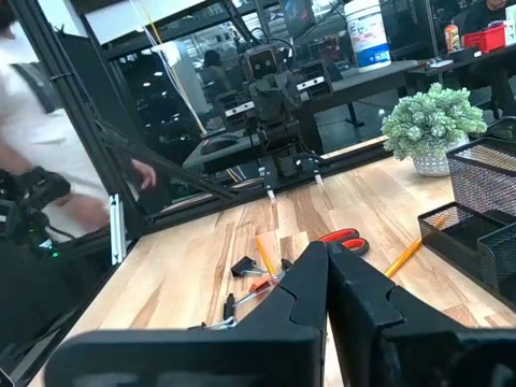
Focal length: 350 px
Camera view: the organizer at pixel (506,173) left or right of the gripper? Right
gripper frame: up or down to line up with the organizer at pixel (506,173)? Down
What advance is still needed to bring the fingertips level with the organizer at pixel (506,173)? Roughly 20.4 cm
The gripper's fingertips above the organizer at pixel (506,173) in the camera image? No
